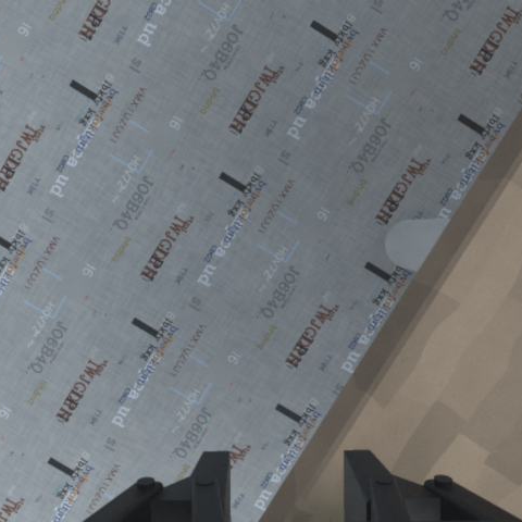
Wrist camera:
Robot, how far forward along the gripper's axis is the point at (320, 486) from your fingertips?
1) 32.7 cm 2) 8.7 cm 3) 16.8 cm 4) 4.5 cm
Answer:
4)
What vertical correction in the tool frame aligns the tool tip with the point at (369, 364)?
1) 2.5 cm down 2) 2.5 cm up
Answer:
2)
How much more must the gripper move forward for its fingers to be level with the point at (369, 364)?
1) 8.3 cm 2) 5.8 cm
Answer:
2)
Does the point at (320, 486) lie left or right of the jaws?
1) left 2) right
Answer:
2)
